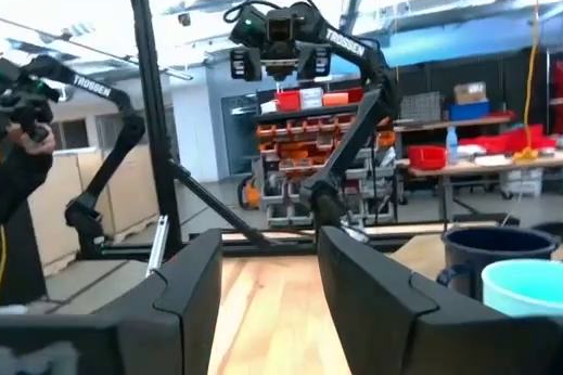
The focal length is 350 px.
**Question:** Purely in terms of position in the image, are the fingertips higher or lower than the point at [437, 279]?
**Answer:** In the image, the fingertips appear higher than the point at [437, 279].

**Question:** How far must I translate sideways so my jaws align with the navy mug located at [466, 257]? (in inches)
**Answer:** 9.0 inches to the right, approximately.

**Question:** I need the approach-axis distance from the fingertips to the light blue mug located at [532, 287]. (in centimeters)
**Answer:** 15.2 centimeters or so.

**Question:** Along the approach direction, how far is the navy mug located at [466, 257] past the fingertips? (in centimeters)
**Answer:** Approx. 21.3 centimeters.

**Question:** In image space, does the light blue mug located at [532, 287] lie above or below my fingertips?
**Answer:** The light blue mug located at [532, 287] appears below the fingertips in the photo.

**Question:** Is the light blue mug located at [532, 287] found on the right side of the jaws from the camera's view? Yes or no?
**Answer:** Yes

